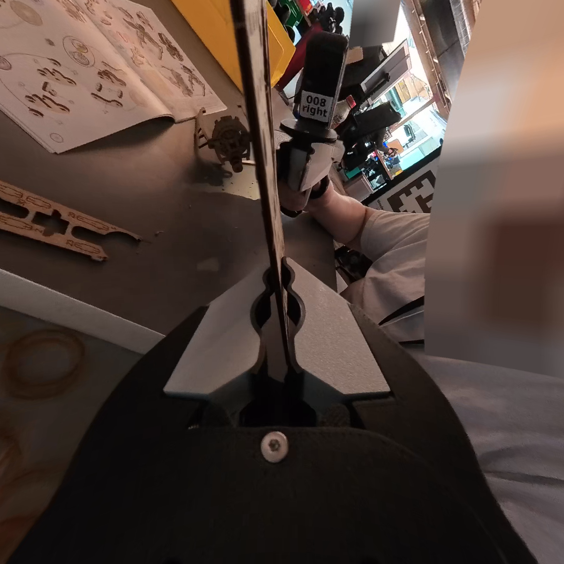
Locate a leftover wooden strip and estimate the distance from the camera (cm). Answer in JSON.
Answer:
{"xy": [55, 222], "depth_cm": 14.0}

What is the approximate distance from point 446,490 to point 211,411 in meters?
0.05

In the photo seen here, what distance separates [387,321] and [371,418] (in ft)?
1.11

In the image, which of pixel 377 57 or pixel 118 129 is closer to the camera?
pixel 118 129

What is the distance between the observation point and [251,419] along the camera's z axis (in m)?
0.17

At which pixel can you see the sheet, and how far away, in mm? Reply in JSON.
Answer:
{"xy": [262, 152], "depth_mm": 67}

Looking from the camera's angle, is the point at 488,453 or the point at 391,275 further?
the point at 391,275

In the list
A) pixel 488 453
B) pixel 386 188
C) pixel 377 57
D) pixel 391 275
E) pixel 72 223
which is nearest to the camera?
pixel 72 223

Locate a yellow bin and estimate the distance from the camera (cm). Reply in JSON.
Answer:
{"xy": [226, 39], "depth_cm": 40.2}

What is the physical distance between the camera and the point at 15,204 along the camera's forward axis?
0.13 meters

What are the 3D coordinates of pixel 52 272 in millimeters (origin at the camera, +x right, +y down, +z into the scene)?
(-126, -5, 130)

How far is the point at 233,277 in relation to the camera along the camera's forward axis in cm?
23.6

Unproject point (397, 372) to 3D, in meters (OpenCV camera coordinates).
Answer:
(0.034, 0.027, 0.069)

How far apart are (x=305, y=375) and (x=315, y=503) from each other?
3.0 centimetres

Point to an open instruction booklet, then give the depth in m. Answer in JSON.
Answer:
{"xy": [91, 67], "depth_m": 0.189}

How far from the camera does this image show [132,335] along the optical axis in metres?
0.13

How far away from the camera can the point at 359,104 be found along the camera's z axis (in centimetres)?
169.6

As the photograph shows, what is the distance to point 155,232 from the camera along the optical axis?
7.46 inches

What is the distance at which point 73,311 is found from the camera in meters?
0.11

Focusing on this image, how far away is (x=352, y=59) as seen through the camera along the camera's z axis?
1419mm

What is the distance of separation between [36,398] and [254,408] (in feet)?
0.40

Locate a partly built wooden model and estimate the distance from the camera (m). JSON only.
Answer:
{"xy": [226, 140], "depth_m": 0.280}
